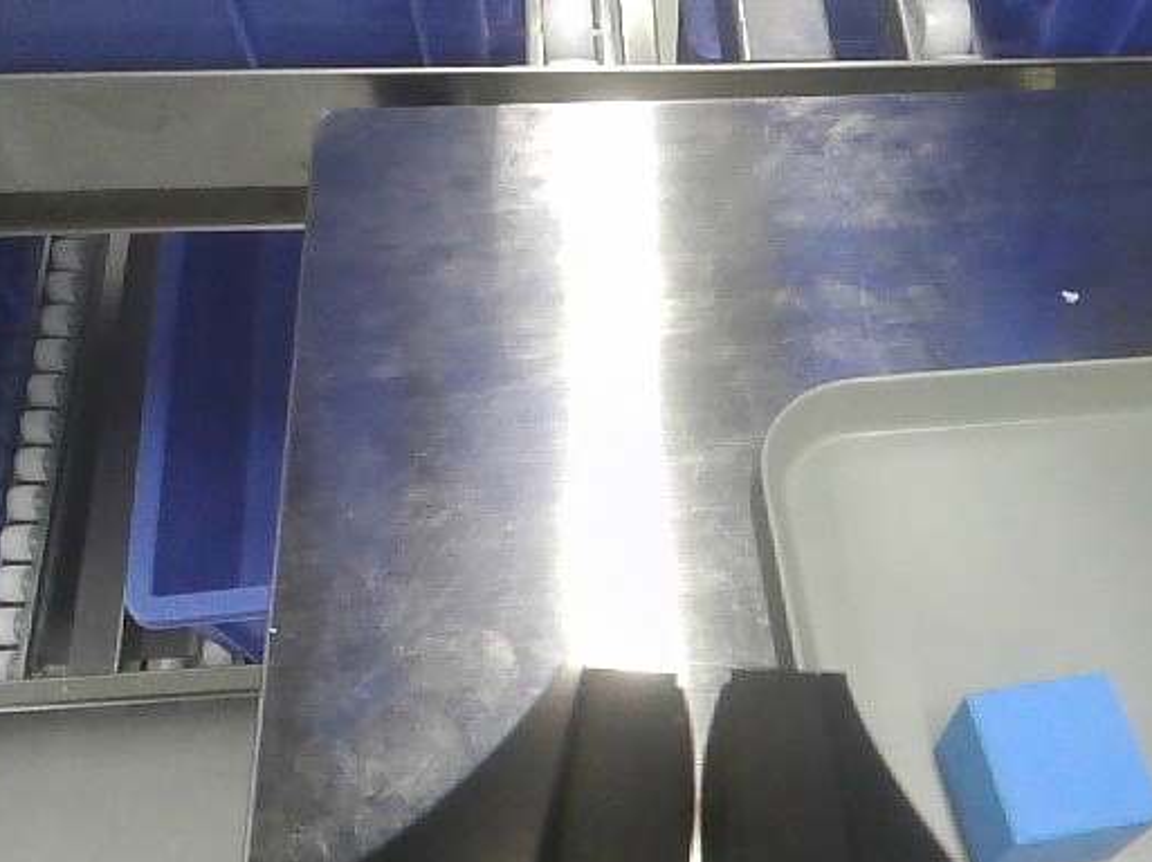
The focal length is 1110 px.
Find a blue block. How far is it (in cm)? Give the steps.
Pixel: (1052, 786)
Edge pixels: (952, 803), (1137, 746)
Size in the image = √((1137 - 952)² + (803 - 746)²) = 194 px
Real size ≈ 4.6 cm
Distance = focal length × real size / size in the image = 1110 × 4.6 / 194 = 26.3 cm
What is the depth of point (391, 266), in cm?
37.1
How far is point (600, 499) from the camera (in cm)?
32.7
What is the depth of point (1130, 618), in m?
0.31
